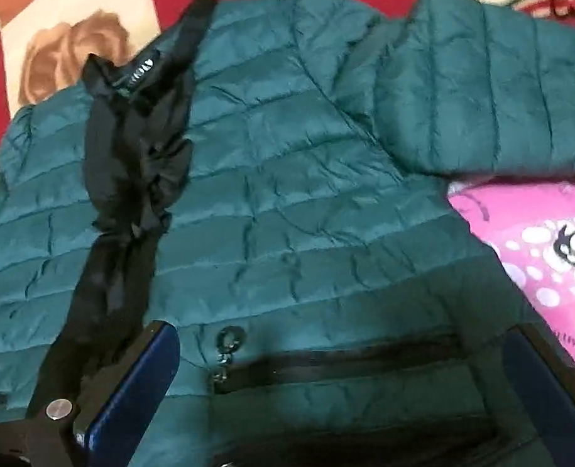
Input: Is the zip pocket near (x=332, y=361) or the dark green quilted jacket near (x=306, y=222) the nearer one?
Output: The zip pocket.
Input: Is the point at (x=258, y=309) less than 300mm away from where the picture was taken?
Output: Yes.
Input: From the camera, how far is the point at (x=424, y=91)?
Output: Approx. 24.7cm.
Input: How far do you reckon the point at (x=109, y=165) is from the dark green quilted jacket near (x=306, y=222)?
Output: Approx. 20.0cm.
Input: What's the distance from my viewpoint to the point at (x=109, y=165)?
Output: Approx. 32.7cm.
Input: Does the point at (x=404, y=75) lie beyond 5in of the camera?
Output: Yes.
